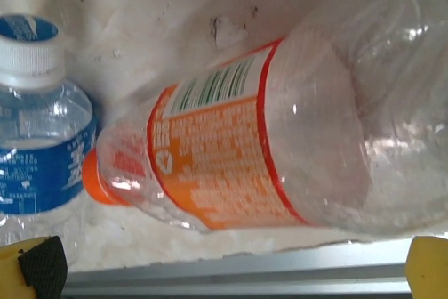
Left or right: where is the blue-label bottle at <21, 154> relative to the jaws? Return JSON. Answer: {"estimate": "left"}
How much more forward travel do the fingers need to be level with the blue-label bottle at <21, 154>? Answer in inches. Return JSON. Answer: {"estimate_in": 2.4}
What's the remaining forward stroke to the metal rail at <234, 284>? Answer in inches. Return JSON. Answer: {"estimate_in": 3.0}
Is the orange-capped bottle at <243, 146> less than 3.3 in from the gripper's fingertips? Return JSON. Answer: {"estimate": true}
